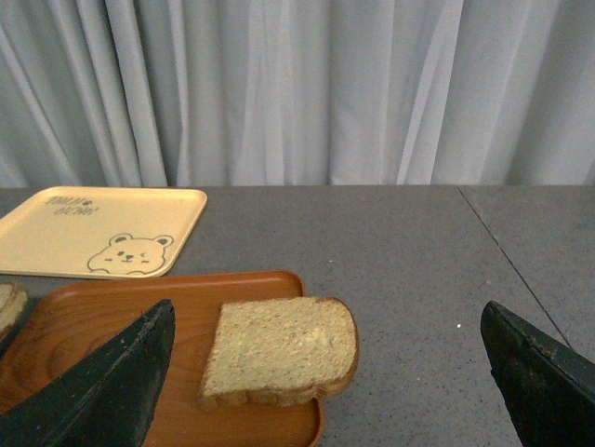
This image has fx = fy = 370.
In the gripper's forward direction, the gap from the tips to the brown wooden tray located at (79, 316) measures 24 cm.
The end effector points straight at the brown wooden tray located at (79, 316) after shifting 26 cm to the left and 23 cm down.
